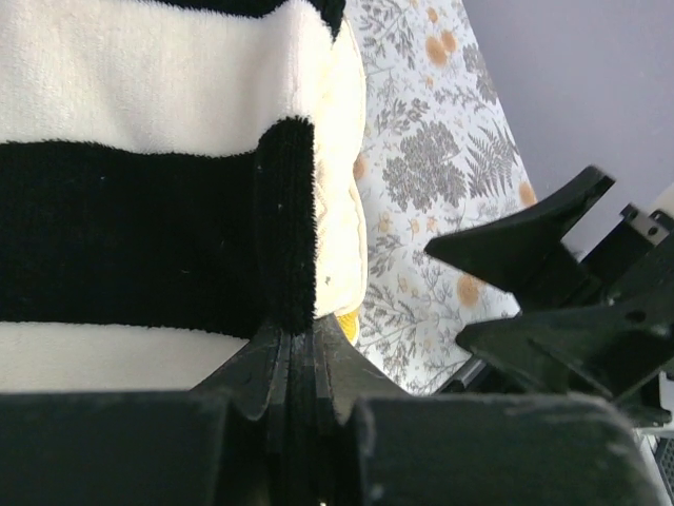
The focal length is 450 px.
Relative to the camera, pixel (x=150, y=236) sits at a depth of 162mm.
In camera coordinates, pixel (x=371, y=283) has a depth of 435mm.
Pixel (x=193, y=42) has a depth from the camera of 156mm.
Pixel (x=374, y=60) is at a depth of 500mm.
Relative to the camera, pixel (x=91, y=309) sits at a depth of 159mm.
